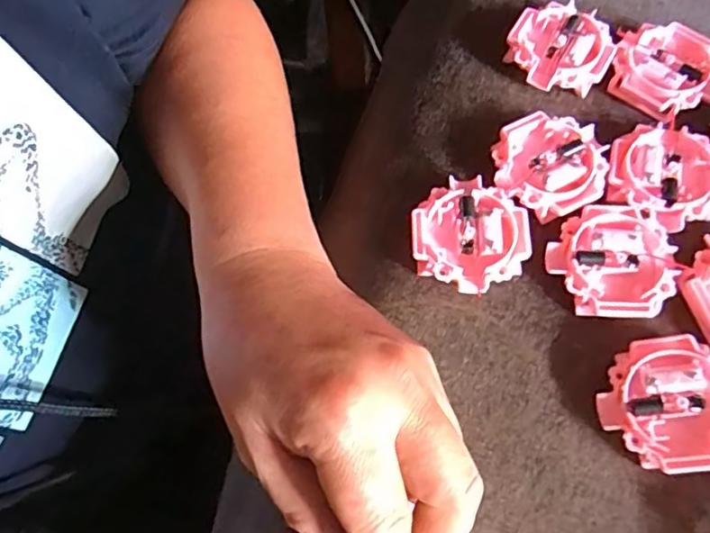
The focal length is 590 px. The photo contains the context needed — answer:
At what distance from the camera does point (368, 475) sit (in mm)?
184

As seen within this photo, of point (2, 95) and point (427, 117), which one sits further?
point (427, 117)

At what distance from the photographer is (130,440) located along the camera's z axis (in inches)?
13.90

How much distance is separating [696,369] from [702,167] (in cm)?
10.4

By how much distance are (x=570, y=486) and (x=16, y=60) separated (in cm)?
27.7

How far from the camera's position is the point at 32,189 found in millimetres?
255

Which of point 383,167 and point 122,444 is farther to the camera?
point 122,444

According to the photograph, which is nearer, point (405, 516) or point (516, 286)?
point (405, 516)

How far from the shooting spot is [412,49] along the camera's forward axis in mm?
356

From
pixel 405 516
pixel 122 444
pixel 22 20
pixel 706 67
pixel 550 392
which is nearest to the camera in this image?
pixel 405 516

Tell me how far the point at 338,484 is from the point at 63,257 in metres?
0.198

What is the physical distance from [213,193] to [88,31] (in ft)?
0.298

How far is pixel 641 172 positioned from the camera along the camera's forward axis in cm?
27.9

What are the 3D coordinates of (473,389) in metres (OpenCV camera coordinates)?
(0.052, 0.054, 0.259)

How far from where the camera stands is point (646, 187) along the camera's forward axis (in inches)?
10.91

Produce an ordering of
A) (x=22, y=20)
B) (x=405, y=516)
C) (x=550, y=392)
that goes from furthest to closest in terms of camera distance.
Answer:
(x=550, y=392)
(x=22, y=20)
(x=405, y=516)

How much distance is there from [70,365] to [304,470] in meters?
0.175

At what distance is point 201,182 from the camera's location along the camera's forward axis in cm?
26.8

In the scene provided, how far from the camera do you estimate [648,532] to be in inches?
9.28

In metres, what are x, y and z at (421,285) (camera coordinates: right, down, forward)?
(0.031, 0.009, 0.276)

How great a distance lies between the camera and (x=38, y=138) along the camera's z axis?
0.249 m

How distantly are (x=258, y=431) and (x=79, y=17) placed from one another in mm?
189

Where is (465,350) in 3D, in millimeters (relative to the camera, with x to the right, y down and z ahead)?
(49, 38, 265)
